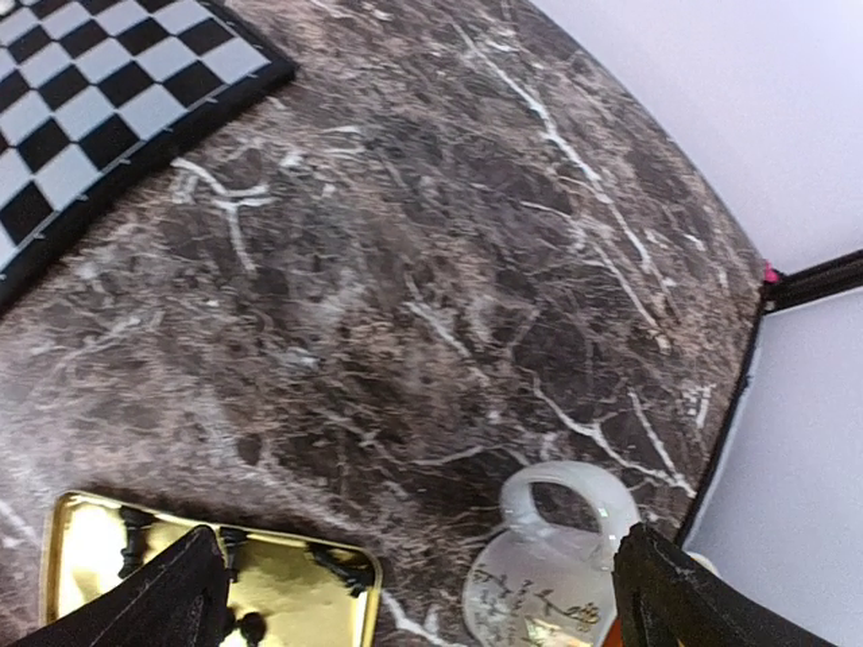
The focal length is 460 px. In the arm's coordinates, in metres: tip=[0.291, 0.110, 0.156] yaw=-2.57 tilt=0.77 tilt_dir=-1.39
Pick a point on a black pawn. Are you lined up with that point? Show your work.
Black pawn: pixel (136, 519)
Spot straight below the gripper: (324, 490)
Gap right in the image: about -0.095 m
Gap up in the image: about -0.017 m
Image right, in the arm's axes = (cos(yaw), sin(yaw)) = (cos(-2.57), sin(-2.57)) = (-0.841, -0.541)
Image up, in the arm's axes = (-sin(yaw), cos(yaw)) = (0.541, -0.841)
Move = gap right * image right + gap up * image up = -0.095 * (-0.841, -0.541) + (-0.017) * (0.541, -0.841) = (0.071, 0.066) m
Goal = tip + move = (0.291, 0.110) + (0.071, 0.066) = (0.362, 0.176) m
Length of the move = sqrt(0.071^2 + 0.066^2) = 0.097 m
Lined up (within 0.02 m)? 0.097 >= 0.02, so no
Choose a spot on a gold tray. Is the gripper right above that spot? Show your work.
Gold tray: pixel (310, 609)
Spot straight below the gripper: (324, 490)
Gap right in the image: about -0.009 m
Gap up in the image: about -0.066 m
Image right, in the arm's axes = (cos(yaw), sin(yaw)) = (cos(-2.57), sin(-2.57)) = (-0.841, -0.541)
Image up, in the arm's axes = (-sin(yaw), cos(yaw)) = (0.541, -0.841)
Move = gap right * image right + gap up * image up = -0.009 * (-0.841, -0.541) + (-0.066) * (0.541, -0.841) = (-0.028, 0.060) m
Goal = tip + move = (0.291, 0.110) + (-0.028, 0.060) = (0.263, 0.170) m
Length of the move = sqrt((-0.028)^2 + 0.060^2) = 0.066 m
Lined up (within 0.02 m)? 0.066 >= 0.02, so no
